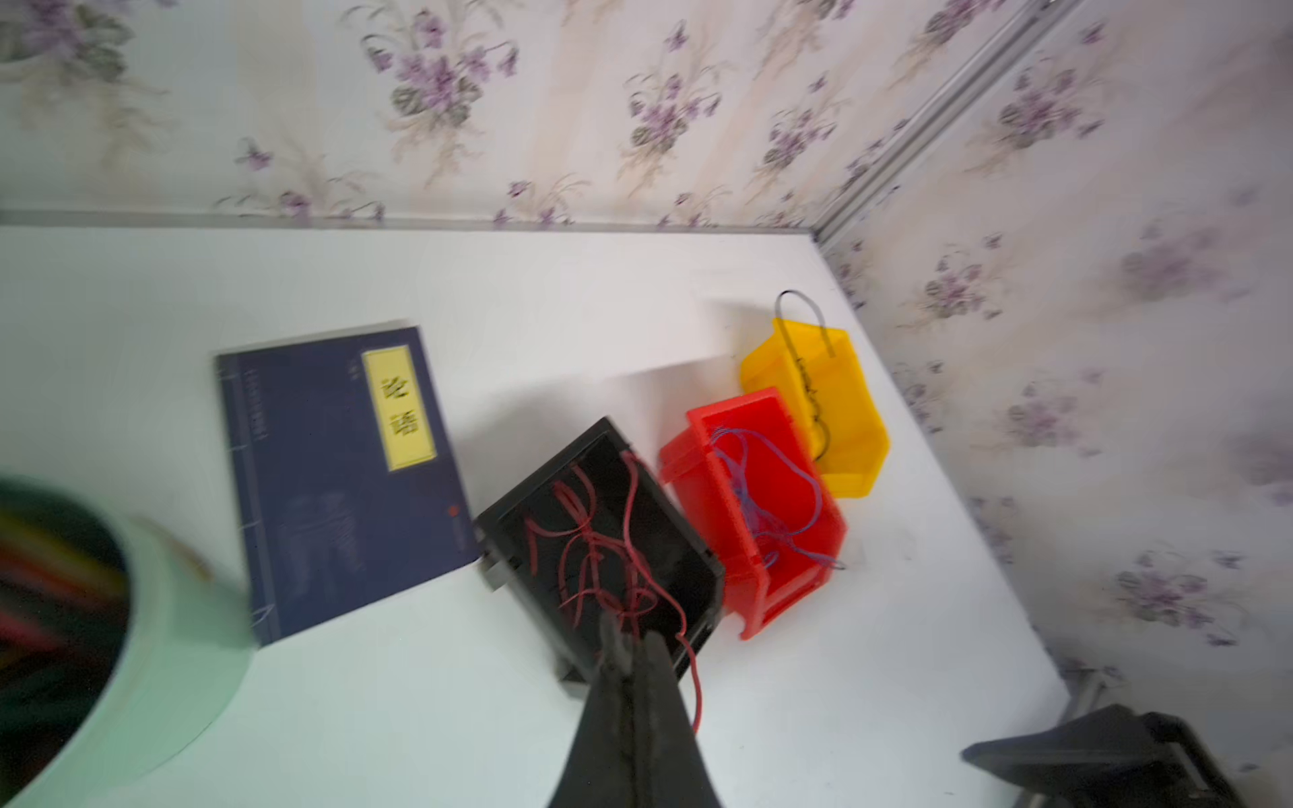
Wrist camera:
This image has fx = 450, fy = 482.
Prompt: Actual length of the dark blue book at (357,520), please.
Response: 7.2 in

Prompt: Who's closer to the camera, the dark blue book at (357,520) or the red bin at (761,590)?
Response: the dark blue book

